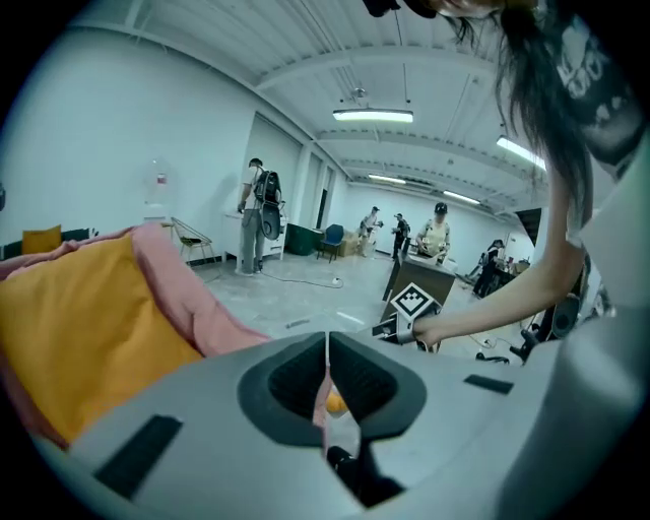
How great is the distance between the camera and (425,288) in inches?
43.64

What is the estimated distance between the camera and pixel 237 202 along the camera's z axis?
2106 mm

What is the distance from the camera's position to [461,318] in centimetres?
22.0

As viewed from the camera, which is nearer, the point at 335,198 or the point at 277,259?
the point at 277,259

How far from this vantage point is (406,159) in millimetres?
3224

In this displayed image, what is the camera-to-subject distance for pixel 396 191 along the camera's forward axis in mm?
4459

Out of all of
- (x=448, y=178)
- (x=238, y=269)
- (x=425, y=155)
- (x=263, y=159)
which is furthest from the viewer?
(x=448, y=178)

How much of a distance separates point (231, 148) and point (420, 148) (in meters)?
3.242

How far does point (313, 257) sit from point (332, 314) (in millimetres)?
1940

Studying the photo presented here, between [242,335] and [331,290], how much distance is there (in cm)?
169.5

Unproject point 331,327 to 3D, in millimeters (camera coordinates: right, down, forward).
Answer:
(39, 463, 949)

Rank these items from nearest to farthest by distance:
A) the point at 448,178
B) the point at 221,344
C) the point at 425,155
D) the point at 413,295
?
the point at 413,295 → the point at 221,344 → the point at 425,155 → the point at 448,178

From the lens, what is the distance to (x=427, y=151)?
2.539m

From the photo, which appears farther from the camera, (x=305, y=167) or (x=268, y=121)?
(x=305, y=167)

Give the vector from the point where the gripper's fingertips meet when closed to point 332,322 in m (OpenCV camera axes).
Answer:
(0.039, 0.395, 0.886)

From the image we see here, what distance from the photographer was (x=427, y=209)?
419.0cm

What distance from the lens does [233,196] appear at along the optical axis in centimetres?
200.4

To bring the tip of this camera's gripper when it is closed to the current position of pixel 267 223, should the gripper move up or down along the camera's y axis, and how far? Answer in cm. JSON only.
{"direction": "up", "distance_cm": 47.3}

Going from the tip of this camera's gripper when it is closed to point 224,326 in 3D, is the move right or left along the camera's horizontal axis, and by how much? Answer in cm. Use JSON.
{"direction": "left", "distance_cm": 28.7}

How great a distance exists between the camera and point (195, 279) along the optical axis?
36.9 cm

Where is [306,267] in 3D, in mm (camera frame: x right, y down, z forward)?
(-343, 184, 2658)

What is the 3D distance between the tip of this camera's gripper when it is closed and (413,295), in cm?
24.8

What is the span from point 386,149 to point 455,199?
111.53 inches

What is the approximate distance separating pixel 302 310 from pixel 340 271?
145.9 centimetres

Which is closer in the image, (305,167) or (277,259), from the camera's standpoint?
(277,259)

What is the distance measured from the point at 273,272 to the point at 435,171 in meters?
4.568

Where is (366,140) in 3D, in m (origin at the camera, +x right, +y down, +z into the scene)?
(0.819, -2.368, 2.598)
